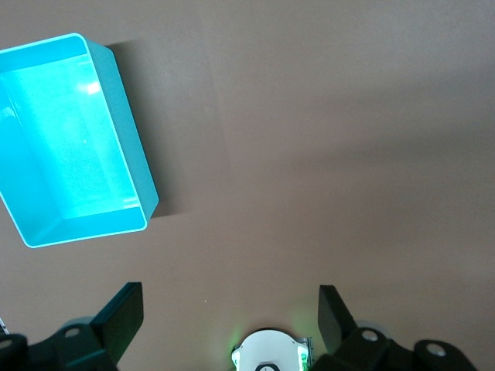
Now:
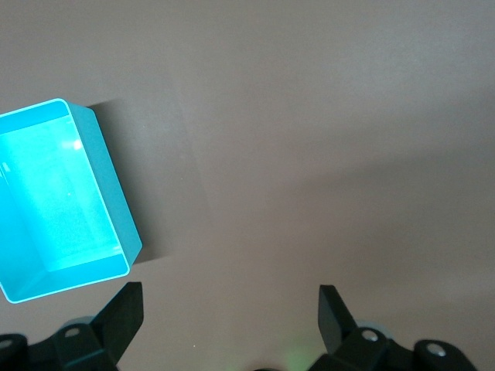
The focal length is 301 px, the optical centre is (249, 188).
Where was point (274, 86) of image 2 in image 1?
[314, 37]
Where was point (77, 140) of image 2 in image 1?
[95, 82]
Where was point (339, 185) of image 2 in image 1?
[370, 153]
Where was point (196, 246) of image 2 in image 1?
[214, 204]
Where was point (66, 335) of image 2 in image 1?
on the gripper
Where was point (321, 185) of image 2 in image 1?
[351, 152]
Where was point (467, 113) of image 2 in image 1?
out of view
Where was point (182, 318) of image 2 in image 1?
[195, 274]
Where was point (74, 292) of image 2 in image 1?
[89, 240]
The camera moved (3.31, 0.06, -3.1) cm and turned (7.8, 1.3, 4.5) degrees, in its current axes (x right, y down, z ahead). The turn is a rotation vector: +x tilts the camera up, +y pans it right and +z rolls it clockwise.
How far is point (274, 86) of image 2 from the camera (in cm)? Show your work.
In image 1: (314, 37)
Lens distortion: small
Corrected for the turn = (314, 37) rotated by (-7.8, -1.3, -4.5) degrees = (294, 82)
Disparity in x = 294 - 274 = 20 px
Pixels from centre = 294 - 249 = 45 px
Depth = (focal length × move right - pixels from centre × move ahead) / disparity = (301 × 3.31 - 45 × (-3.1)) / 20 = (996.31 - (-139.5)) / 20 = 1135.81 / 20 = 56.8 cm
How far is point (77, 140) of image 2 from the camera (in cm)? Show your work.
In image 1: (95, 82)
Lens distortion: small
Corrected for the turn = (95, 82) rotated by (-7.8, -1.3, -4.5) degrees = (86, 137)
Disparity in x = 86 - 77 = 9 px, too small to triangulate
Depth by eye ≈ 59.0 cm
